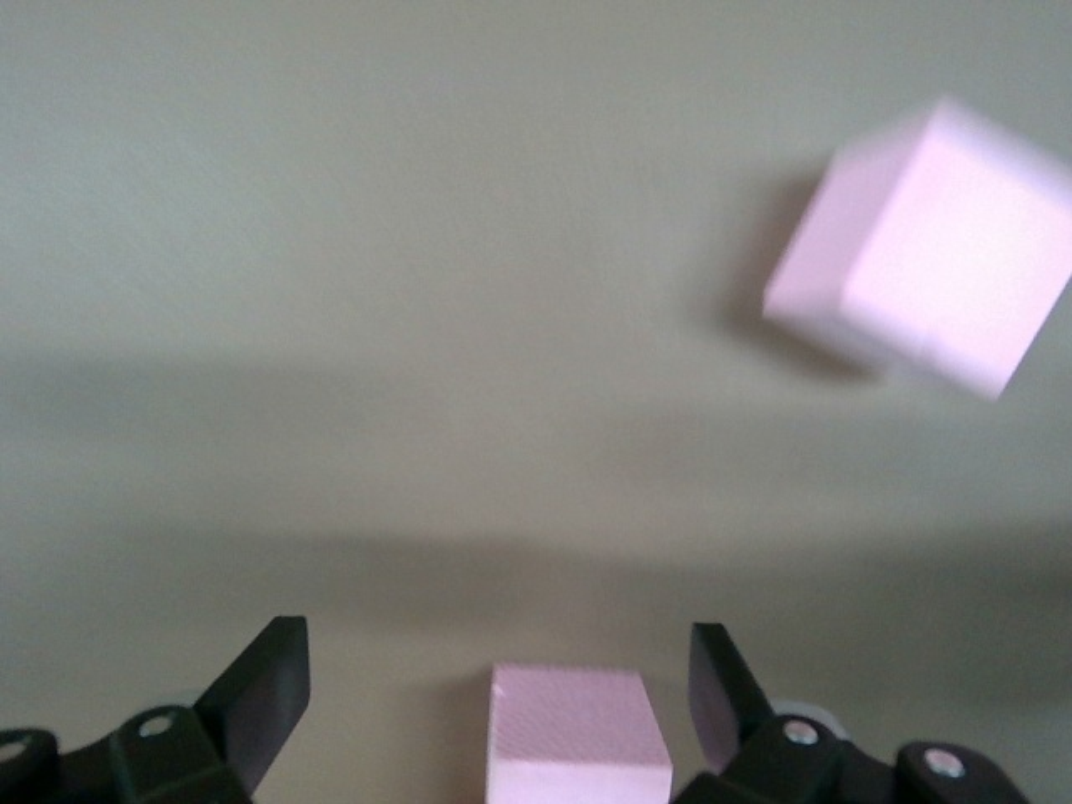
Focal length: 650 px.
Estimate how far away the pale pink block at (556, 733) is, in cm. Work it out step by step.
Physical size ≈ 5.8 cm
Opposite edges: (488, 733), (660, 733)
Size in the image = 660 - 488 = 172 px
Distance from the camera = focal length × physical size / size in the image = 650 × 5.8 / 172 = 21.9 cm
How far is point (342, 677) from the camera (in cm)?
25.5
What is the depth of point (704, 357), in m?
0.243
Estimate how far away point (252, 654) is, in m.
0.129
